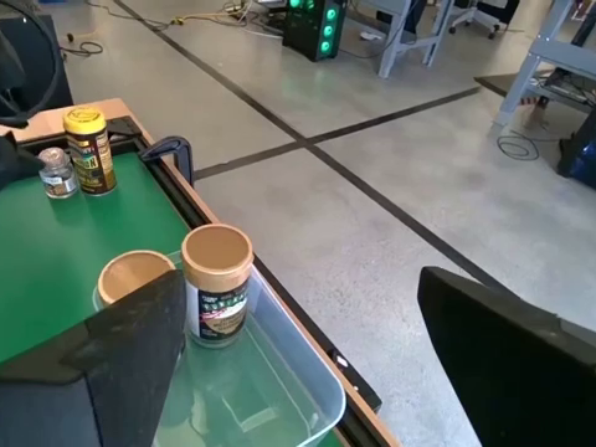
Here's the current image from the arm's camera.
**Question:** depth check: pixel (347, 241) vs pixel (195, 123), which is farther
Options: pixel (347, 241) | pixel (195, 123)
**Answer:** pixel (195, 123)

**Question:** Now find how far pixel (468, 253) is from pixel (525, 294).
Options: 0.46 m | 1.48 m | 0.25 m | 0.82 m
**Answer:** 0.25 m

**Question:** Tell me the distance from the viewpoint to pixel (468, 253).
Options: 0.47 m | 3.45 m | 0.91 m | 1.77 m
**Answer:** 1.77 m

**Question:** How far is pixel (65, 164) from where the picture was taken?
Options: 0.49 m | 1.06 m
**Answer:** 0.49 m

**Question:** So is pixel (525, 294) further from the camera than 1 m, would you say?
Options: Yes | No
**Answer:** Yes

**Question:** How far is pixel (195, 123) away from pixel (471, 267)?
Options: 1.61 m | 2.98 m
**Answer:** 1.61 m

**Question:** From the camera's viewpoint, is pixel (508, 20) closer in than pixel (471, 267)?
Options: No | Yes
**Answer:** No

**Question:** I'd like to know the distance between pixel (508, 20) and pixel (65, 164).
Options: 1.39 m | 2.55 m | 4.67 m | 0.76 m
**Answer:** 4.67 m

